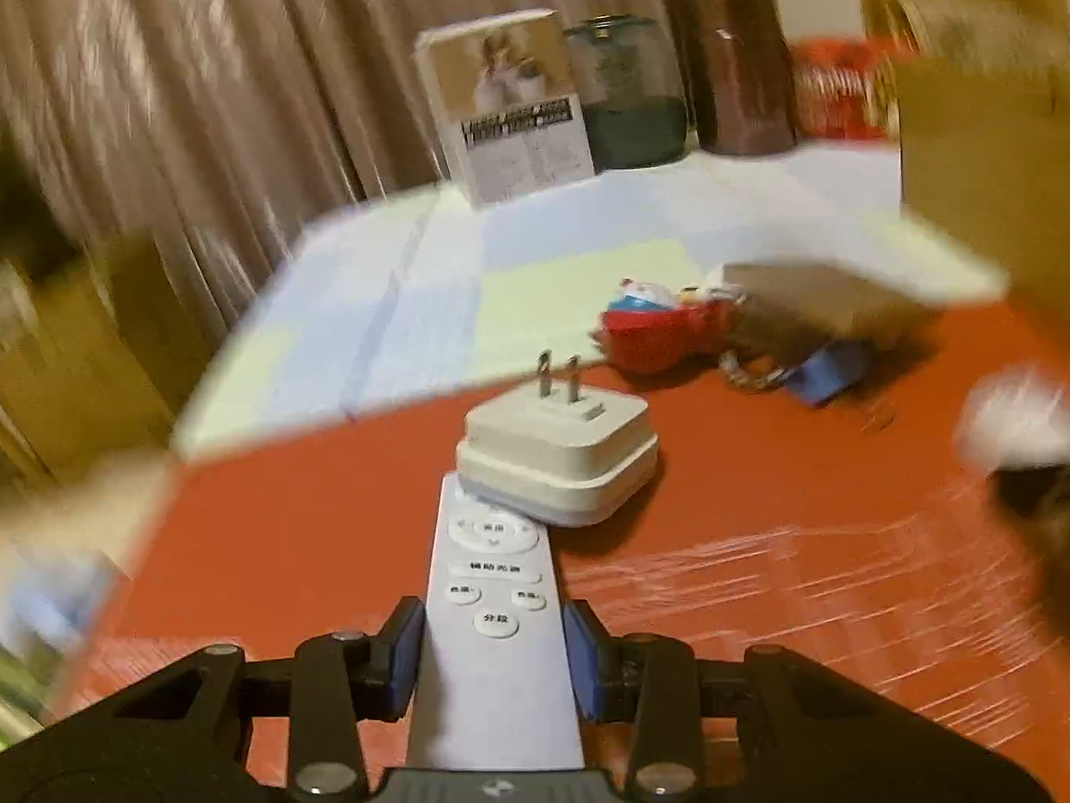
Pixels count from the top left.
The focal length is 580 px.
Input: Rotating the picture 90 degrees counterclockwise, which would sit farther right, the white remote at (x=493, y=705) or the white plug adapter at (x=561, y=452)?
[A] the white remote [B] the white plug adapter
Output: [A] the white remote
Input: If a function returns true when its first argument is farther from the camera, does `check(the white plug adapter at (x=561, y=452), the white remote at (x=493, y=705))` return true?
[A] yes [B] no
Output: [A] yes
